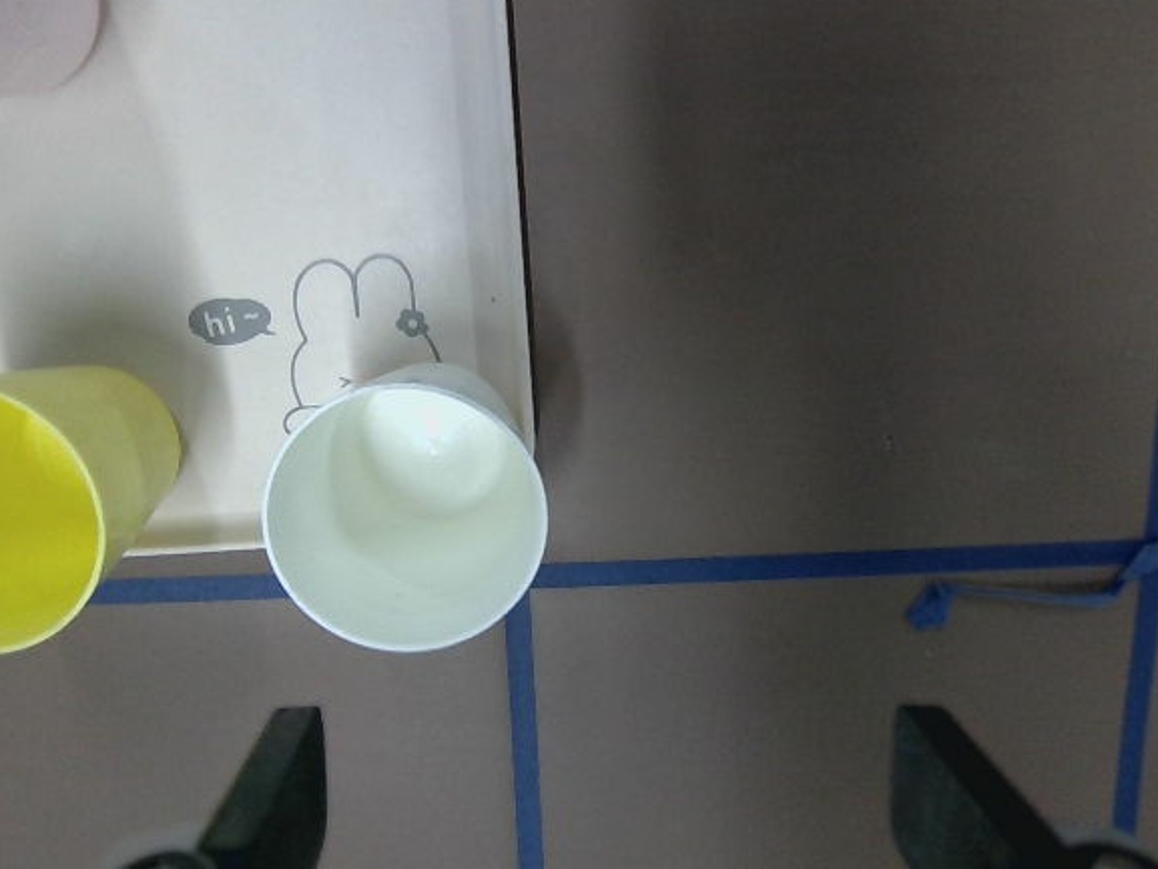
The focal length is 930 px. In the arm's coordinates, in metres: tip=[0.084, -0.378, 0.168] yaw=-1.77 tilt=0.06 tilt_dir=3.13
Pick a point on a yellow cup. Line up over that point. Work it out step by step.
Yellow cup: at (33, 472)
Spot straight below the gripper: (576, 463)
Gap right in the picture ≈ -0.178 m
Gap up in the picture ≈ 0.010 m
Picture right, in the arm's axes = (cos(yaw), sin(yaw)) = (cos(-1.77), sin(-1.77)) = (-0.198, -0.980)
Picture up, in the arm's axes = (-sin(yaw), cos(yaw)) = (0.980, -0.198)
Move = gap right * picture right + gap up * picture up = -0.178 * (-0.198, -0.980) + 0.010 * (0.980, -0.198) = (0.045, 0.172) m
Target = tip + move = (0.084, -0.378) + (0.045, 0.172) = (0.129, -0.206) m
Length of the move = sqrt(0.045^2 + 0.172^2) = 0.178 m
Lined up before moving (within 0.02 m)? 0.178 >= 0.02, so no
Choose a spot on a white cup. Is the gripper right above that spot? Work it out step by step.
White cup: at (404, 498)
Spot straight below the gripper: (576, 463)
Gap right in the picture ≈ -0.063 m
Gap up in the picture ≈ -0.011 m
Picture right, in the arm's axes = (cos(yaw), sin(yaw)) = (cos(-1.77), sin(-1.77)) = (-0.198, -0.980)
Picture up, in the arm's axes = (-sin(yaw), cos(yaw)) = (0.980, -0.198)
Move = gap right * picture right + gap up * picture up = -0.063 * (-0.198, -0.980) + (-0.011) * (0.980, -0.198) = (0.002, 0.064) m
Target = tip + move = (0.084, -0.378) + (0.002, 0.064) = (0.086, -0.314) m
Length of the move = sqrt(0.002^2 + 0.064^2) = 0.064 m
Lined up (within 0.02 m)? 0.064 >= 0.02, so no
